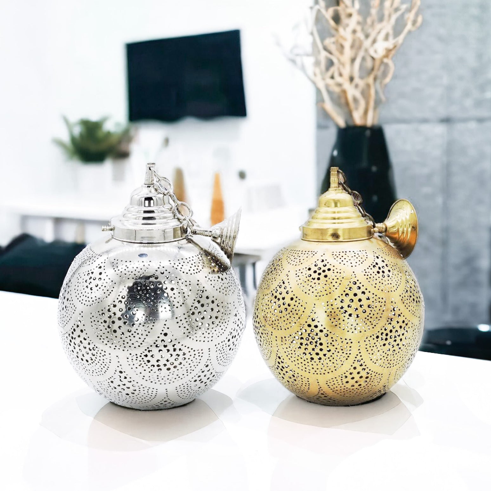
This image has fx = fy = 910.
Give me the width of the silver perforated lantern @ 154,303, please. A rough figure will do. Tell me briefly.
0.20 metres wide.

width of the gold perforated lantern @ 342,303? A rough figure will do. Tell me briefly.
Approximately 0.18 metres.

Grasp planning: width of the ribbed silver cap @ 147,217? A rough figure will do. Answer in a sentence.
It measures about 0.07 metres.

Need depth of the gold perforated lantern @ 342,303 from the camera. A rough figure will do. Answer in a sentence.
That's 0.95 metres.

